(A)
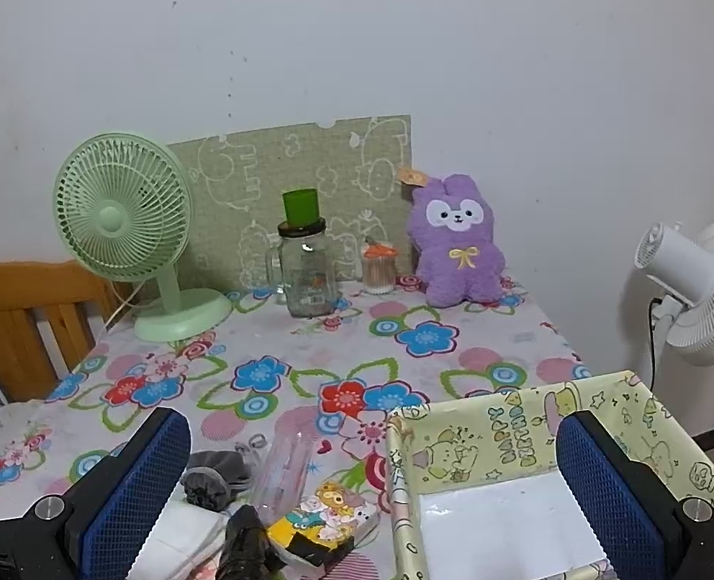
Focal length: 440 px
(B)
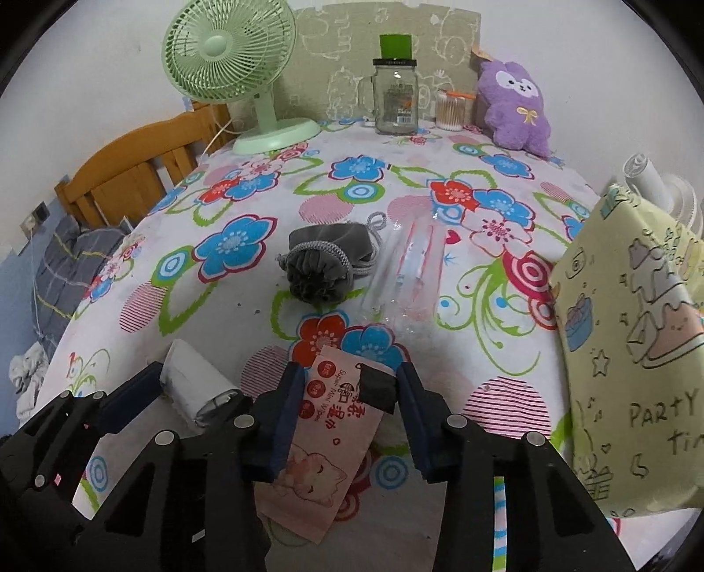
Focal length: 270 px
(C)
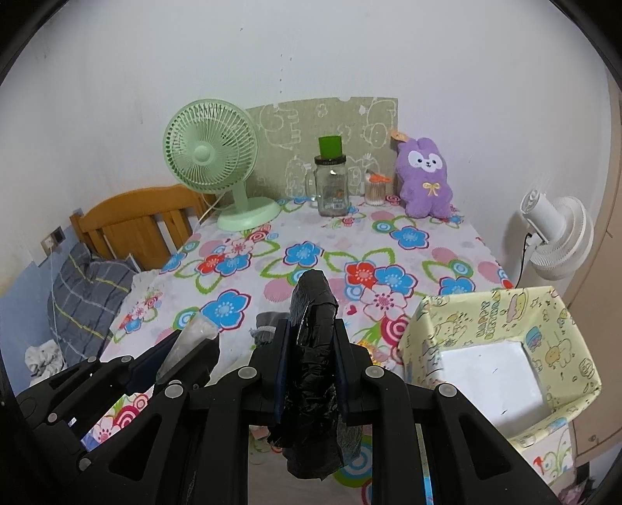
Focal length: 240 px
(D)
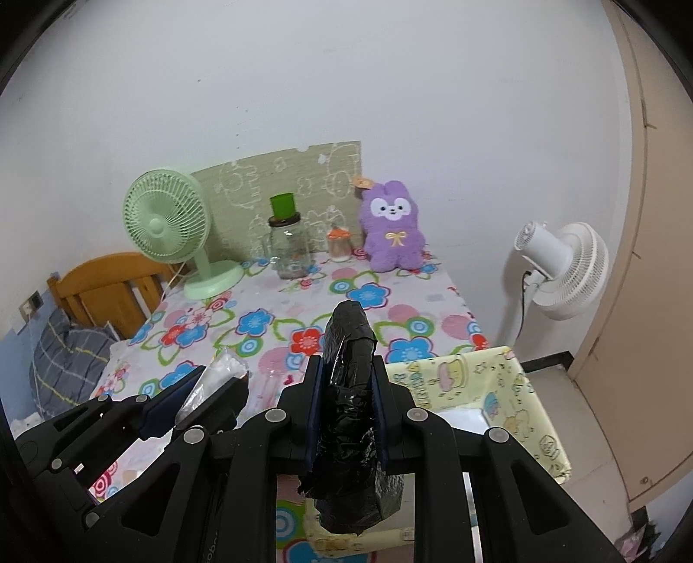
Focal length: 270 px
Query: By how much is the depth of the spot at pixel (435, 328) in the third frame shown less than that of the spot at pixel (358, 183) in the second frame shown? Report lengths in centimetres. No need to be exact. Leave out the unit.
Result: 6
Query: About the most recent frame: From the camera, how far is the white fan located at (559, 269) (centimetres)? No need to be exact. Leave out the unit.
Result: 52
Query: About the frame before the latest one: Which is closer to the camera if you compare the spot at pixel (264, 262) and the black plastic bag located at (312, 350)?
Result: black plastic bag located at (312, 350)
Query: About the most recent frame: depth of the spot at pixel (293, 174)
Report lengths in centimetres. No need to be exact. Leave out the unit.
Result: 60
